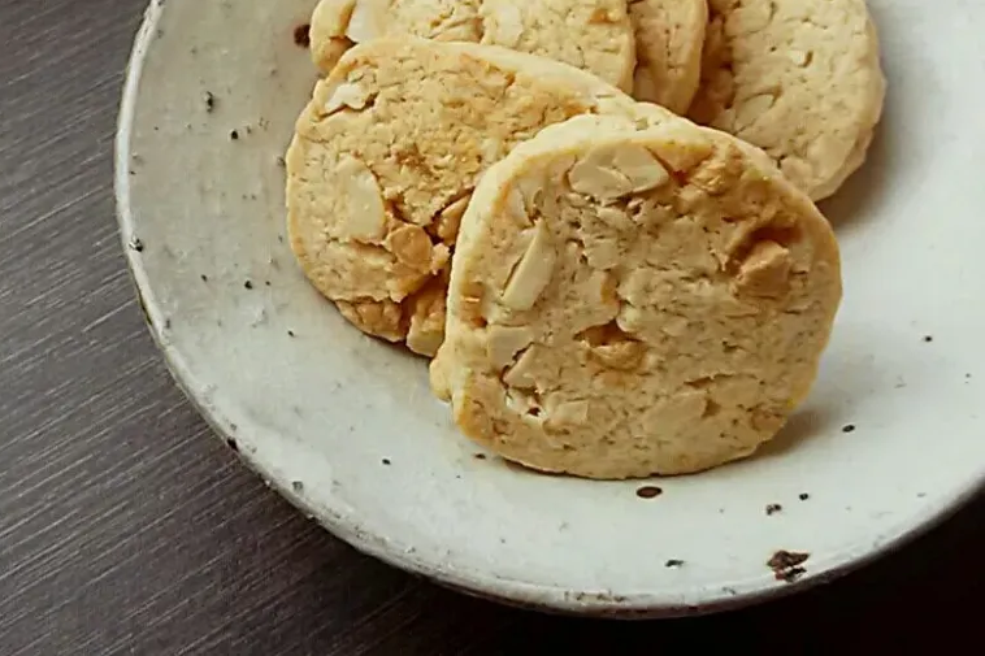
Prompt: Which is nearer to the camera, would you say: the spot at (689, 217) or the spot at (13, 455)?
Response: The spot at (689, 217) is in front.

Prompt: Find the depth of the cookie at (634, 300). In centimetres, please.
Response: About 29.3 cm.

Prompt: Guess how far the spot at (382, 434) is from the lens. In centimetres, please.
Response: Looks like 30.8 cm.

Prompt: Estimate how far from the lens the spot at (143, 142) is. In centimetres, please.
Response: It's about 32.5 cm away.

